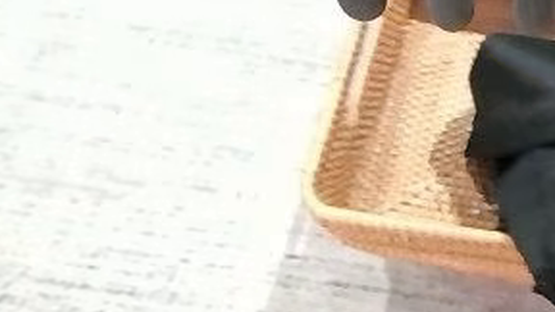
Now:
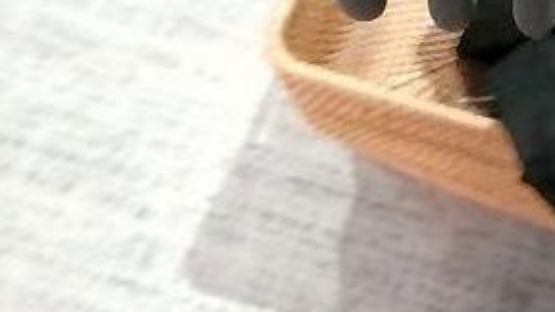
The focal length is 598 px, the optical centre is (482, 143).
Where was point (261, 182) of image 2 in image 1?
[303, 289]
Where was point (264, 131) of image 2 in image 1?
[301, 241]
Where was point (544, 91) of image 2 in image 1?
[546, 202]
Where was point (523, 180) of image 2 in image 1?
[538, 283]
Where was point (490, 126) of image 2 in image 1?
[502, 239]
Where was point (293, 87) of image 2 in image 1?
[328, 221]
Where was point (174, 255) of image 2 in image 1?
out of view
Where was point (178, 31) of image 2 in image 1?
[213, 161]
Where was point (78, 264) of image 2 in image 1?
out of view
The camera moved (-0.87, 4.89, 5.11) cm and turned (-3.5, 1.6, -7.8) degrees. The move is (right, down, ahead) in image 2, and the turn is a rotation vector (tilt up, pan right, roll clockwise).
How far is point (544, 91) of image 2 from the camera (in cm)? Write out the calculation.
In image 1: (546, 202)
Lens distortion: small
With the camera's turn undone = (546, 202) rotated by (3.5, -1.6, 7.8) degrees = (523, 172)
Shift in y = 172 - 91 = 81 px
Pixels from centre = 172 - 143 = 29 px
Depth = (focal length * move down - pixels from centre * move ahead) / shift = (598 * 4.89 - 29 * 5.11) / 81 = (2924.22 - 148.19) / 81 = 2776.03 / 81 = 34.3 cm
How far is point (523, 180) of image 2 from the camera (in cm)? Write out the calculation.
In image 1: (538, 283)
Lens distortion: small
With the camera's turn undone = (538, 283) rotated by (3.5, -1.6, 7.8) degrees = (504, 250)
Shift in y = 250 - 180 = 70 px
Pixels from centre = 250 - 143 = 107 px
Depth = (focal length * move down - pixels from centre * move ahead) / shift = (598 * 4.89 - 107 * 5.11) / 70 = (2924.22 - 546.77) / 70 = 2377.45 / 70 = 34.0 cm
